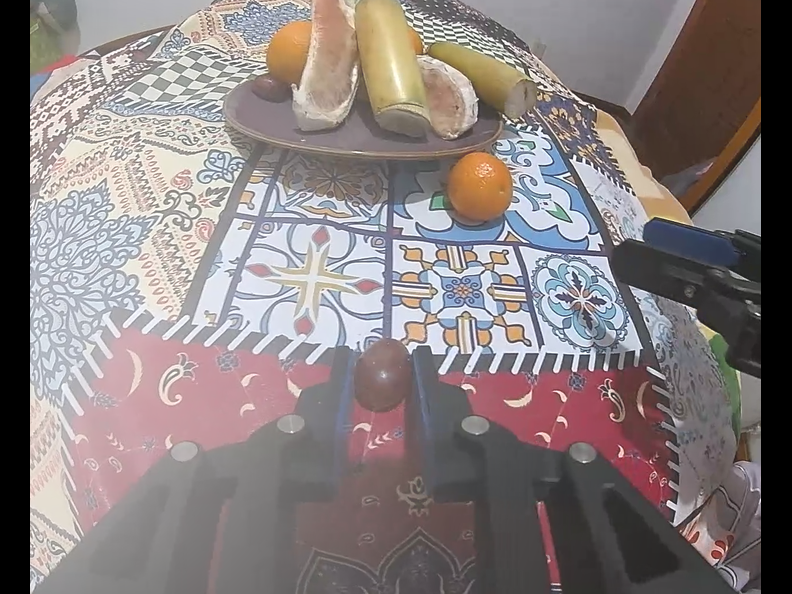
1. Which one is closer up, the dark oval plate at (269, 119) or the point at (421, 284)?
point at (421, 284)
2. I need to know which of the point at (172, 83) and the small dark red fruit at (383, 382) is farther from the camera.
point at (172, 83)
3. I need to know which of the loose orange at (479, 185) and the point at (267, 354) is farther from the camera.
loose orange at (479, 185)
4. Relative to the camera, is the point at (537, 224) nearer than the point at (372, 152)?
No
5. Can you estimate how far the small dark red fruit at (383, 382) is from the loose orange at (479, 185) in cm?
10.9
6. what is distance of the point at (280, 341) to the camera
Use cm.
13.0
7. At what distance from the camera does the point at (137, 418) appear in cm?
9.7
